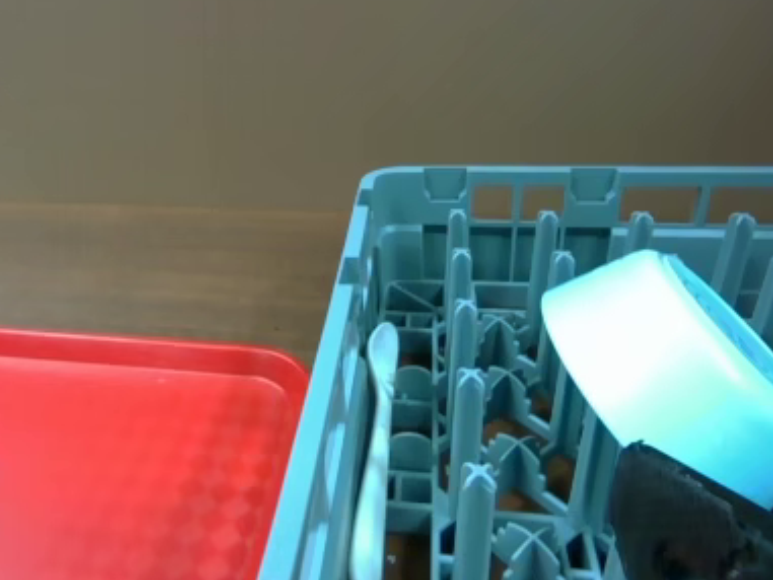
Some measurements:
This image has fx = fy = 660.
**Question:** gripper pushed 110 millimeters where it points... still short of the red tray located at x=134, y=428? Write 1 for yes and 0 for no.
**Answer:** 1

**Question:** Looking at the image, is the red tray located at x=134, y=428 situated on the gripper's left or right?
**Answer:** left

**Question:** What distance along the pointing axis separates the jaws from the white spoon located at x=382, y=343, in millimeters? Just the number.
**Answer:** 240

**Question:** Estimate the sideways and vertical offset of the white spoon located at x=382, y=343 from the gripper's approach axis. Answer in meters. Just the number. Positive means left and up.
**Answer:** [-0.046, -0.140]

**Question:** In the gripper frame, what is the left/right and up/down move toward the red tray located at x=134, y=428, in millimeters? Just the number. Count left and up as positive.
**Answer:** [97, -193]

